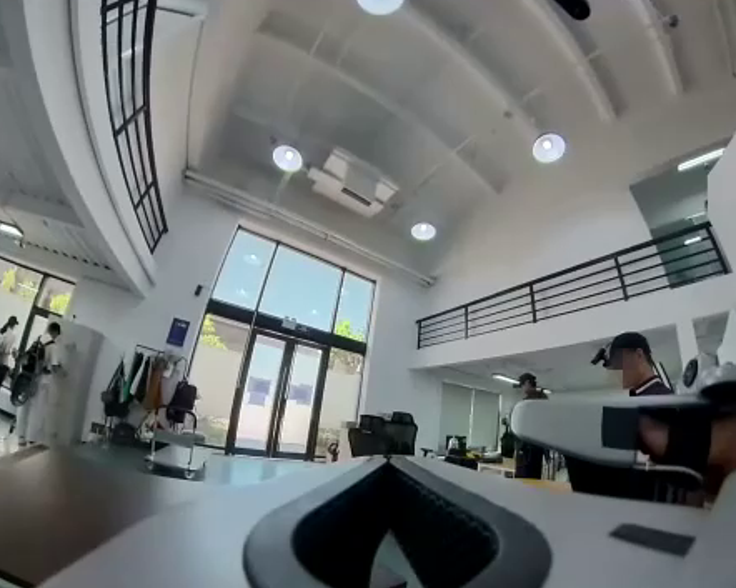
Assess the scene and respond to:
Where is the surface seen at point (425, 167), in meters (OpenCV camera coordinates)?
(1.244, -2.882, 5.391)

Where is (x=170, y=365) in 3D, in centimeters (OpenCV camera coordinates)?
(-324.3, 105.3, 344.2)

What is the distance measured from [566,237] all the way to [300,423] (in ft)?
21.079

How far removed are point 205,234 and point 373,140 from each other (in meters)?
3.902

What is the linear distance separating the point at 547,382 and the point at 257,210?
9005mm

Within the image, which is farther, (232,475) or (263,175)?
(263,175)

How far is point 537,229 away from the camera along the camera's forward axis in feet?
14.747

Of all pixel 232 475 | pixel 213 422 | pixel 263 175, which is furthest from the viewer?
pixel 263 175

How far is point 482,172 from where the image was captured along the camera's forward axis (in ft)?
17.235

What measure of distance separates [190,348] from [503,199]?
7.294 metres

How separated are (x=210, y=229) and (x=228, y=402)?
346.2 centimetres

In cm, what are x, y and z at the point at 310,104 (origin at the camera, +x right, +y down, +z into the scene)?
(-114.4, -372.6, 440.1)

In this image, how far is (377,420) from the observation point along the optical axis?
7.524 feet

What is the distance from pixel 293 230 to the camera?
5832 millimetres

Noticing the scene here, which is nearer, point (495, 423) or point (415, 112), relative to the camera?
point (415, 112)

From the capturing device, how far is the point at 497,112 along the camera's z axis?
402.9 cm

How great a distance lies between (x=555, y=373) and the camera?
519.4 centimetres

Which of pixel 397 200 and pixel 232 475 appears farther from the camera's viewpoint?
pixel 397 200

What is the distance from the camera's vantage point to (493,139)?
452.3 cm

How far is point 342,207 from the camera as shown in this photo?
6.472m

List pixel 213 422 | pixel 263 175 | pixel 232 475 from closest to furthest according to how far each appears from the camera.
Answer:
pixel 232 475 → pixel 213 422 → pixel 263 175

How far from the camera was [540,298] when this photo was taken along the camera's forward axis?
401.5 cm

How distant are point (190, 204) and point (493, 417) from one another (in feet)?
34.128
